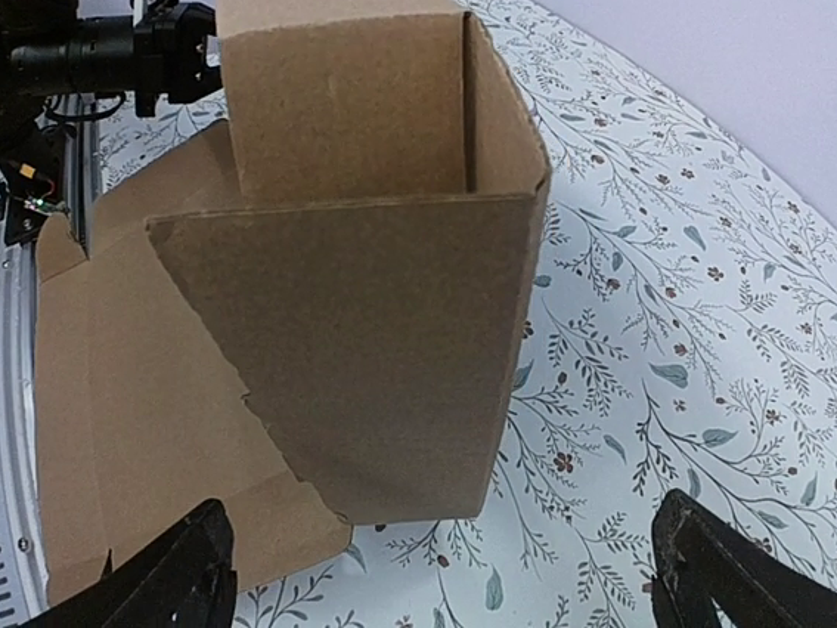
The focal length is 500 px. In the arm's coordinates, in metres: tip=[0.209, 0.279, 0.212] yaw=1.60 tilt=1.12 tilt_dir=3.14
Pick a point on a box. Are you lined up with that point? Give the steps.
Box: at (281, 339)
Where the gripper would land if it went straight down: (425, 588)
Offset right in the image ≈ -0.033 m
Offset up in the image ≈ 0.035 m
Image right, in the arm's axes = (cos(yaw), sin(yaw)) = (cos(1.60), sin(1.60)) = (-0.029, 1.000)
Image up, in the arm's axes = (-sin(yaw), cos(yaw)) = (-1.000, -0.029)
Move = offset right × image right + offset up × image up = -0.033 × (-0.029, 1.000) + 0.035 × (-1.000, -0.029) = (-0.034, -0.034) m
New position = tip + move = (0.209, 0.279) + (-0.034, -0.034) = (0.175, 0.245) m
Length of the move = √((-0.034)² + (-0.034)²) = 0.048 m
Lined up (within 0.02 m)? 0.048 ≥ 0.02, so no
